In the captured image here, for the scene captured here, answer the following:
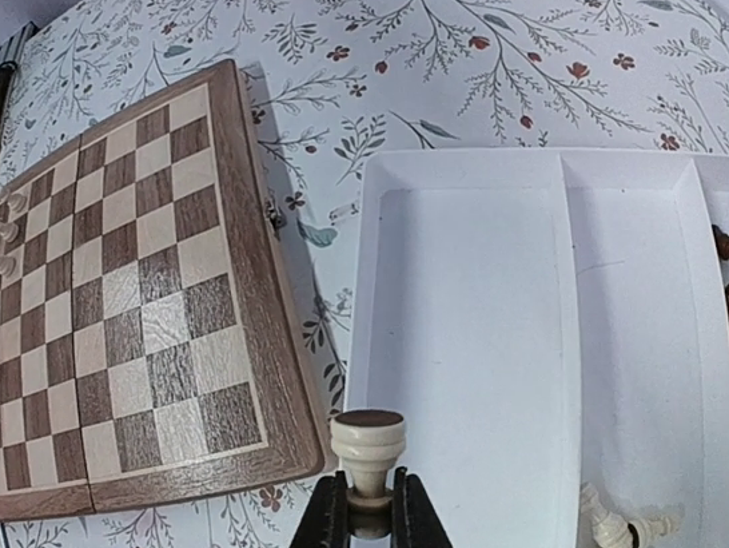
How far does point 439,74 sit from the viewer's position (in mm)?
289

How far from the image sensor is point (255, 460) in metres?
0.20

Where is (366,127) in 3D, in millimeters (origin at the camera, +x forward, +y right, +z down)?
(284, 1, -94)

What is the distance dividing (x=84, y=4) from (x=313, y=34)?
0.42 meters

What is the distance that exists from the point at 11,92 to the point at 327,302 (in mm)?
540

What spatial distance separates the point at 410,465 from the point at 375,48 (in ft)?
0.92

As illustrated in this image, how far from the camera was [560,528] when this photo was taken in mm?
177

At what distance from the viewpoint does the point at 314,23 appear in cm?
33.5

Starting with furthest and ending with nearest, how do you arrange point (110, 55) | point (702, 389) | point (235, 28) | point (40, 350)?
1. point (110, 55)
2. point (235, 28)
3. point (40, 350)
4. point (702, 389)

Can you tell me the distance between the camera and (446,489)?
0.656 ft

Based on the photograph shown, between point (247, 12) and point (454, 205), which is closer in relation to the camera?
point (454, 205)

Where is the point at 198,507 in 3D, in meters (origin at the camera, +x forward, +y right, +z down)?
(0.221, -0.092, 0.131)

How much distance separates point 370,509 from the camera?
0.08 meters

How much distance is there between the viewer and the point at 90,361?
0.779ft

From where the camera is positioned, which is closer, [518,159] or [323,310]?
[518,159]

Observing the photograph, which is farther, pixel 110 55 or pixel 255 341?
pixel 110 55

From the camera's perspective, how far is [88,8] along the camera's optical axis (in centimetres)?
46.2

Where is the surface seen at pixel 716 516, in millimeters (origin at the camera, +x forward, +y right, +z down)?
(148, 165, 115)

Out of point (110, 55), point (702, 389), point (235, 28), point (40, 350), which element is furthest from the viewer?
point (110, 55)

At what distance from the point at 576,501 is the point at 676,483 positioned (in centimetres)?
6.8

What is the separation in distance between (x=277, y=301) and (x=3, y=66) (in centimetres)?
60.1

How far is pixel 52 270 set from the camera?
26.9 cm

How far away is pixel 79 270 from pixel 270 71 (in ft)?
0.67
